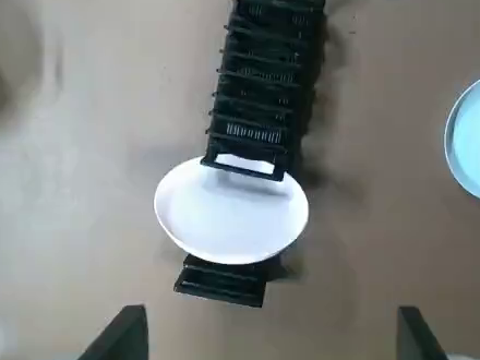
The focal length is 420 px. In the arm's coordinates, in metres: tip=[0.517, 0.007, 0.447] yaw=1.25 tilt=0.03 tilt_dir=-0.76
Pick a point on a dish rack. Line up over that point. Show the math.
Dish rack: at (264, 84)
Where the gripper would land: (297, 154)
Gap right in the picture: about -0.040 m
Gap up in the picture: about 0.096 m
Picture right, in the arm's axes = (cos(yaw), sin(yaw)) = (cos(1.25), sin(1.25)) = (0.315, 0.949)
Picture up, in the arm's axes = (-sin(yaw), cos(yaw)) = (-0.949, 0.315)
Move = gap right * picture right + gap up * picture up = -0.040 * (0.315, 0.949) + 0.096 * (-0.949, 0.315) = (-0.104, -0.008) m
Target = tip + move = (0.517, 0.007) + (-0.104, -0.008) = (0.413, -0.001) m
Length of the move = sqrt((-0.104)^2 + (-0.008)^2) = 0.104 m
Lined up already (within 0.02 m)? 0.104 >= 0.02, so no
